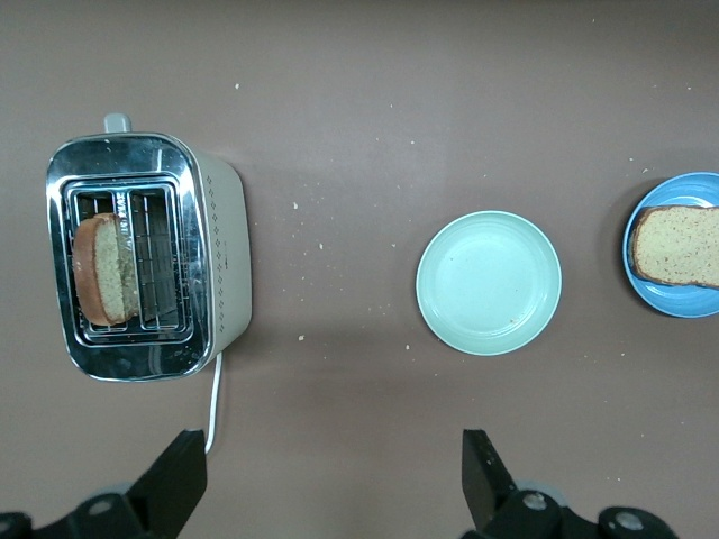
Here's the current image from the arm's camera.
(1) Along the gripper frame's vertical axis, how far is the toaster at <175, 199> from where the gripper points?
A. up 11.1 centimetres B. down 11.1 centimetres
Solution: A
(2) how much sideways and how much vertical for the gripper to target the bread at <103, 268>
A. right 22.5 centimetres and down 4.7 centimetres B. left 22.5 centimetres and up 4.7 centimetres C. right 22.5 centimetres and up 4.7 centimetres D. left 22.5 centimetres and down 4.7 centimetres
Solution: B
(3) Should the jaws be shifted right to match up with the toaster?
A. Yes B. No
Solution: B
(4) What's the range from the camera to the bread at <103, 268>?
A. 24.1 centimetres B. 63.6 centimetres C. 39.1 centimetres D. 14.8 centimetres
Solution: C
